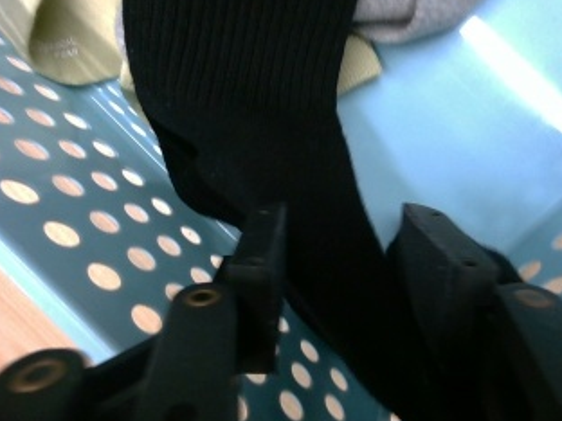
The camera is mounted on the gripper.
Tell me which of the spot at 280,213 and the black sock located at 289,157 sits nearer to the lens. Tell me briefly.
I'd say the spot at 280,213.

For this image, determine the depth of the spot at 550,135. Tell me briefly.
The camera is 13 cm from the spot at 550,135.

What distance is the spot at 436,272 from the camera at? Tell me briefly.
Depth: 8 cm.

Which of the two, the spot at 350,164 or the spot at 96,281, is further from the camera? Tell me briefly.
The spot at 350,164 sits farther back.

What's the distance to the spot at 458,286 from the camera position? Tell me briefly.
Roughly 7 cm.

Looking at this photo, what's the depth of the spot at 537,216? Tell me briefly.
The depth is 14 cm.

